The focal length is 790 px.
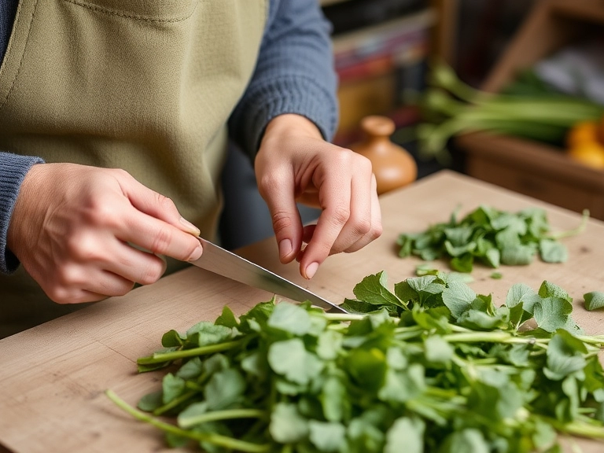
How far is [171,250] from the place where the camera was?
0.81 meters

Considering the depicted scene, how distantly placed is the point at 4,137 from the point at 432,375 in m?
0.61

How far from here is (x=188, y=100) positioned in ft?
3.39

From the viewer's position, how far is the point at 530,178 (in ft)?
7.46

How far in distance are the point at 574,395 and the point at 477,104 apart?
6.18 ft

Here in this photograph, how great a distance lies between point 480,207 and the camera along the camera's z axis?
108 cm

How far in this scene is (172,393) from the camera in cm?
74

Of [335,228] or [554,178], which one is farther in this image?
[554,178]

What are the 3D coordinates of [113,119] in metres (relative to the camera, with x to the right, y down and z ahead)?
(-0.24, -0.13, 0.98)

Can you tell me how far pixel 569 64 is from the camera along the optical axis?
8.13 feet

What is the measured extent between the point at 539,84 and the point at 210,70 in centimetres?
165

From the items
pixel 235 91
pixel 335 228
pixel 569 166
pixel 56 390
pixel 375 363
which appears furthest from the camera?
pixel 569 166

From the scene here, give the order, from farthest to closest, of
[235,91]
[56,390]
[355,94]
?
1. [355,94]
2. [235,91]
3. [56,390]

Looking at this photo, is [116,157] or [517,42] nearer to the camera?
[116,157]

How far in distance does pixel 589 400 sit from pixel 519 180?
1.61 metres

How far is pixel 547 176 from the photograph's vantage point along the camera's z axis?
221 cm

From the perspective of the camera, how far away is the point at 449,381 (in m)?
0.71

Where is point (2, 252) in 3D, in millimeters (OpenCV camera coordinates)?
(-315, 27, 822)

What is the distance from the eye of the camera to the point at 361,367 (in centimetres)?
67

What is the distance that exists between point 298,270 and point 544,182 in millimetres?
1390

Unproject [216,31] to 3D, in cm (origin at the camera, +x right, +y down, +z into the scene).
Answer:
(-11, -26, 104)

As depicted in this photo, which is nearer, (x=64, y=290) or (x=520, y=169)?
(x=64, y=290)

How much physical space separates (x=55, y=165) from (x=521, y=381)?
1.71 feet
